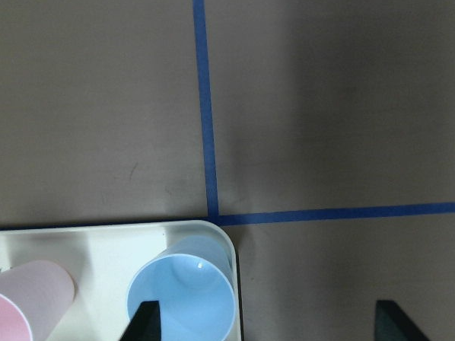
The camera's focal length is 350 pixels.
How far forward along the gripper's pointing direction does the blue cup sit relative to the gripper's fingertips (centimetres)? That'd be 16.1cm.
How far forward along the gripper's pointing direction does the tray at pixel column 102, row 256 sit relative to the gripper's fingertips (centimetres)? That'd be 16.2cm.
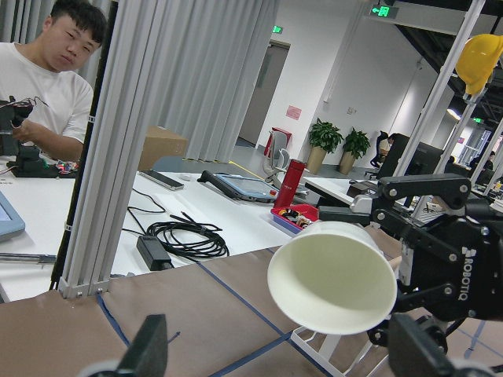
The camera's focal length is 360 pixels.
How far forward along the gripper's pointing direction does the white cup sit relative to the gripper's fingertips (centimetres)? That'd be 15.8cm.
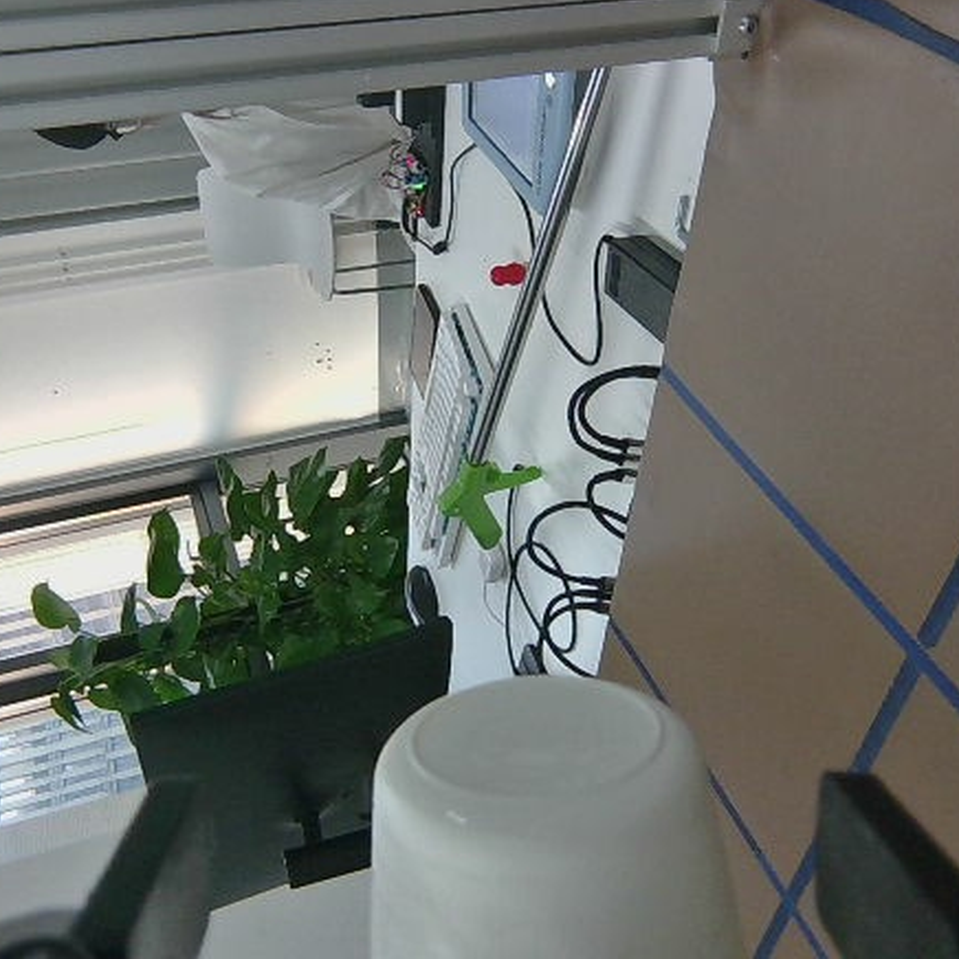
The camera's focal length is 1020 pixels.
How far forward along the gripper's pointing direction does the white cup sit relative to the gripper's fingertips (centimetres)? That'd be 2.8cm.
